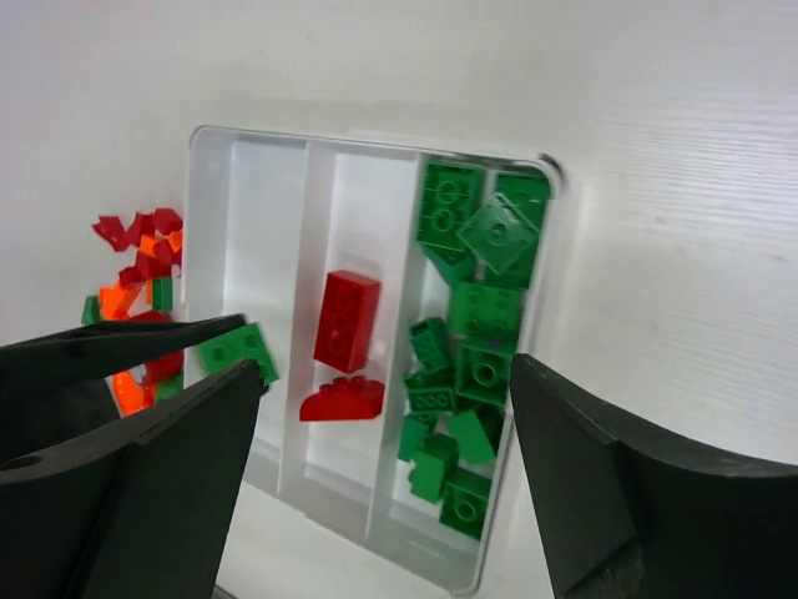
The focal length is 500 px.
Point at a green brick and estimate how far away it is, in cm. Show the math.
Pixel: (466, 489)
Endpoints: (458, 530), (471, 473)
Apparent size = √((471 - 458)² + (530 - 473)²) = 58 px
Real size ≈ 3.7 cm
Distance from the camera = focal length · real size / apparent size = 500 · 3.7 / 58 = 31.9 cm
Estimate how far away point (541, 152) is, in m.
0.280
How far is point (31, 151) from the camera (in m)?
0.522
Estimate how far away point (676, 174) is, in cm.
25.6
